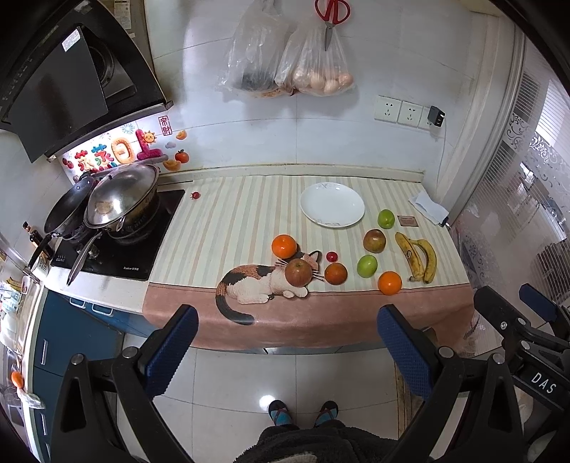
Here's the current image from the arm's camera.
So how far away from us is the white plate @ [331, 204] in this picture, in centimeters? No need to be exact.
70 cm
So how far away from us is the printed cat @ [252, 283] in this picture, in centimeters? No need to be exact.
54 cm
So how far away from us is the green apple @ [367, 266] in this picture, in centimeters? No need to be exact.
51 cm
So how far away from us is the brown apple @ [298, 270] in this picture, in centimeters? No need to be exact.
50 cm
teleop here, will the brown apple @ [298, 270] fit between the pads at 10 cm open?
yes
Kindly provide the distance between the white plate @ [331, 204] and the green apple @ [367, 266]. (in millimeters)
264 mm
